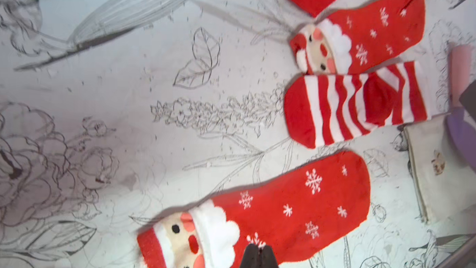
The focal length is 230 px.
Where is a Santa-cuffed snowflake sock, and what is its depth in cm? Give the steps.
Position in the image: (361, 36)
Edges: (353, 9), (370, 67)
Apparent size = sqrt((370 - 353)**2 + (67 - 9)**2) = 60 px
True size ~ 7.8 cm
Distance = focal length * true size / apparent size = 230 * 7.8 / 60 = 29.9 cm
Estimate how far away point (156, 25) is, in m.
0.225
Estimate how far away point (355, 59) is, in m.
0.305
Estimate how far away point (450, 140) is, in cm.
35.5
